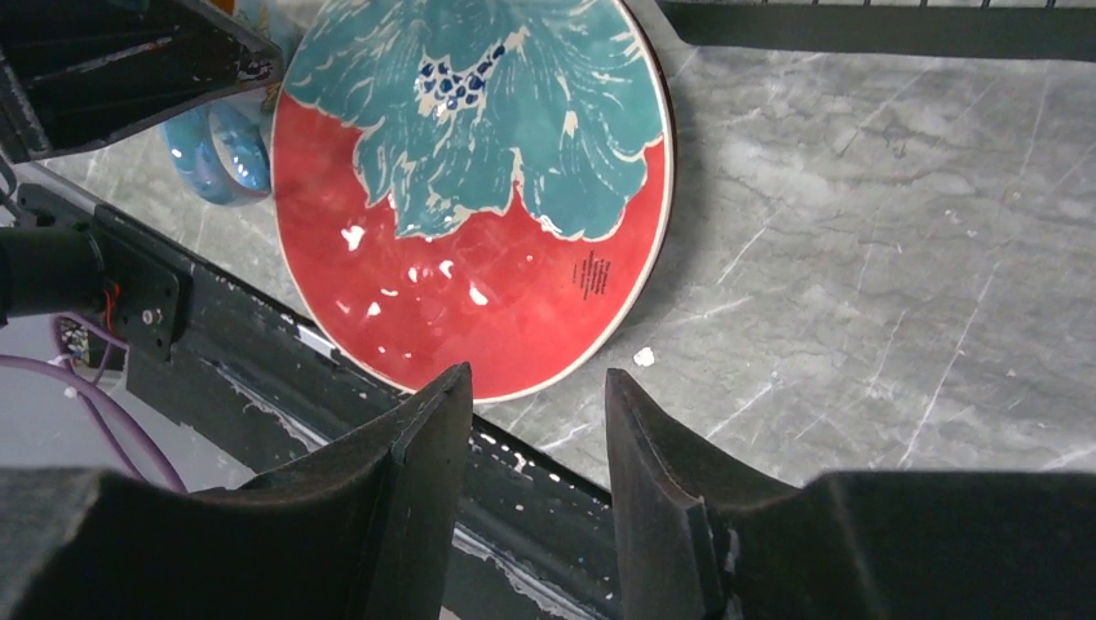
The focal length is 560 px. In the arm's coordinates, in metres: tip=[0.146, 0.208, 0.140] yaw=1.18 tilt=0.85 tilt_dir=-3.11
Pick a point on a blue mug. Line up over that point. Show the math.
Blue mug: pixel (230, 122)
Going straight down, the gripper lands at: (662, 318)
Error right in the picture ≈ -0.214 m
Error up in the picture ≈ 0.098 m
Picture right, in the arm's axes = (cos(yaw), sin(yaw)) = (cos(1.18), sin(1.18)) = (0.381, 0.925)
Picture up, in the arm's axes = (-sin(yaw), cos(yaw)) = (-0.925, 0.381)
Move = error right · picture right + error up · picture up = -0.214 · (0.381, 0.925) + 0.098 · (-0.925, 0.381) = (-0.172, -0.161) m
New position = tip + move = (0.146, 0.208) + (-0.172, -0.161) = (-0.026, 0.047) m
Length of the move = √((-0.172)² + (-0.161)²) = 0.236 m
Lined up to begin with (within 0.02 m)? 0.236 ≥ 0.02, so no
